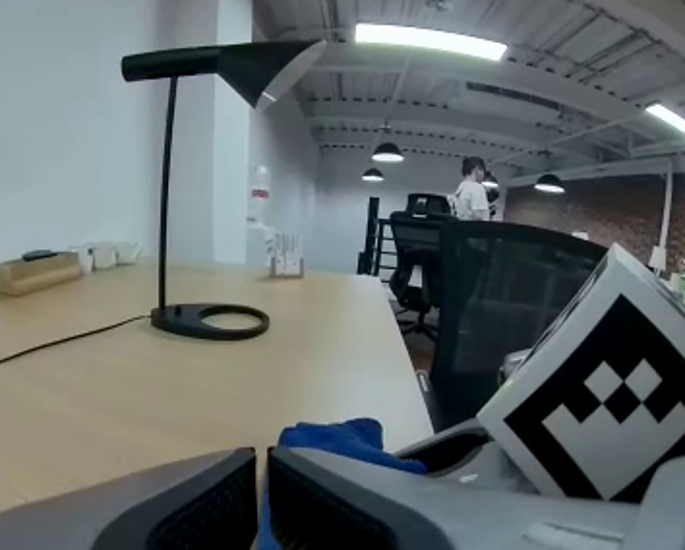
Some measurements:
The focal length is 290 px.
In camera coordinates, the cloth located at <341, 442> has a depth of 7 inches.
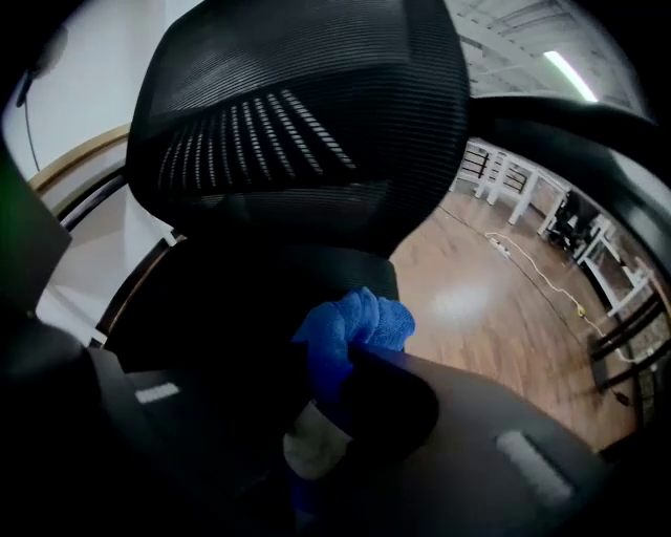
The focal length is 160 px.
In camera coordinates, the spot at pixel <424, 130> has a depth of 3 inches.
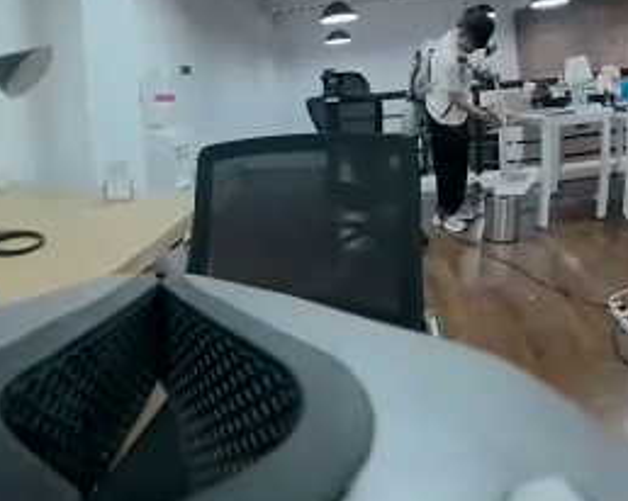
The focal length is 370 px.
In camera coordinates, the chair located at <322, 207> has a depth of 32 inches.
